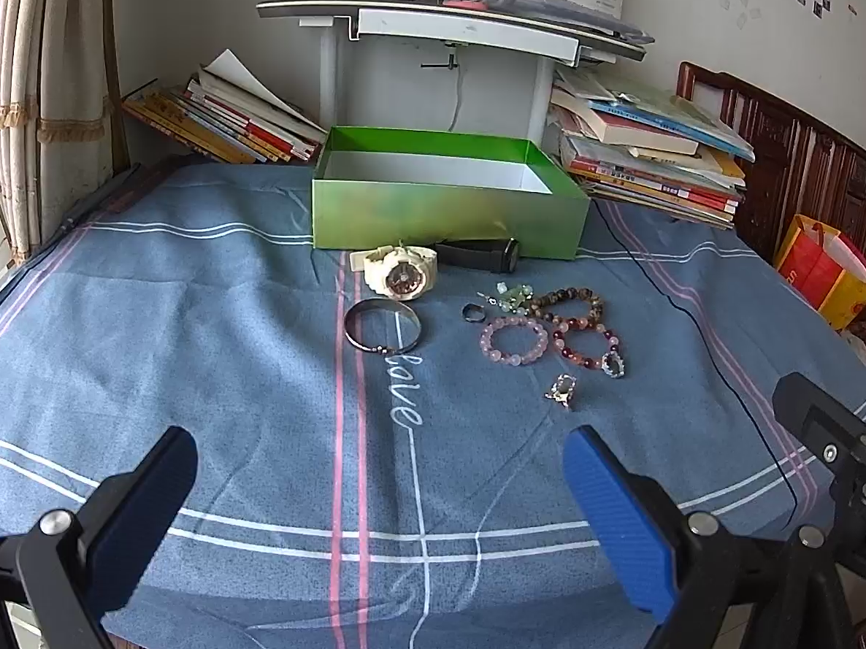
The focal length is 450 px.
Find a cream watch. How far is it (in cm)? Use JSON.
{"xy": [404, 274], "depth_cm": 36.4}
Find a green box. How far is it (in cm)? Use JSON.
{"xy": [383, 185], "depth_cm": 39.4}
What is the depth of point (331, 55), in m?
0.601
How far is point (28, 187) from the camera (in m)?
0.375
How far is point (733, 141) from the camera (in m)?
0.466
